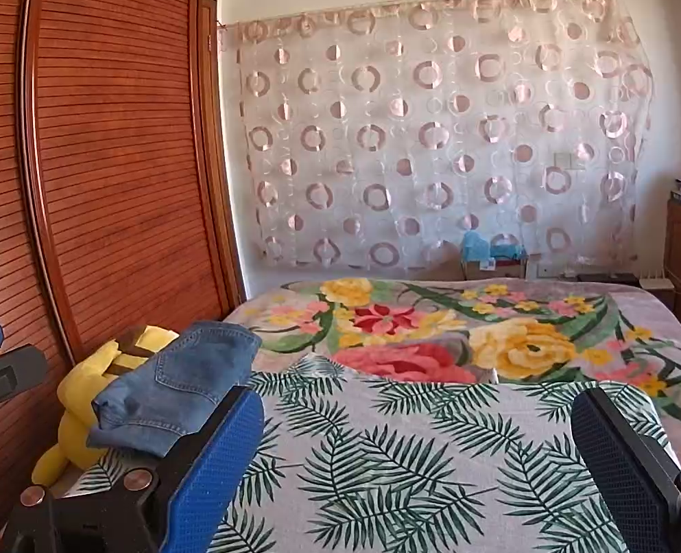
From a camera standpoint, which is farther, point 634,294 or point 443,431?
point 634,294

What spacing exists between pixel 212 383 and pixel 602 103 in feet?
7.149

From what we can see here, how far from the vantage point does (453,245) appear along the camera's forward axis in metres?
2.254

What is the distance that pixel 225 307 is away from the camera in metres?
1.586

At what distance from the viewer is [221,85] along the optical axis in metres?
2.325

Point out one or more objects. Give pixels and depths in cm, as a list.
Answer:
- faded jeans [177, 385]: 52.5 cm

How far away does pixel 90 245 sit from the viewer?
37.61 inches

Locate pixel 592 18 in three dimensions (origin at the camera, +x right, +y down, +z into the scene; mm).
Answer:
(1227, -1353, 1637)

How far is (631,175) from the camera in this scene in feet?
5.938

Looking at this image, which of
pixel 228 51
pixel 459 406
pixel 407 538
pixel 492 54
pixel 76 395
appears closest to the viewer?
pixel 407 538

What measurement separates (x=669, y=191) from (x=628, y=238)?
1.197 ft

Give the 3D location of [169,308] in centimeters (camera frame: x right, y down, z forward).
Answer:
(-54.0, 9.6, 127.2)

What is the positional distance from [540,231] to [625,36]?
1.194 m

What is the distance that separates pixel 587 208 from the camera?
194.6 cm

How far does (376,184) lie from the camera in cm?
226.2

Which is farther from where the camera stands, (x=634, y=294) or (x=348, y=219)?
(x=348, y=219)

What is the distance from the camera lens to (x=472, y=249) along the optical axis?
2.172m

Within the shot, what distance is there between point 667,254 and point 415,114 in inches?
61.93
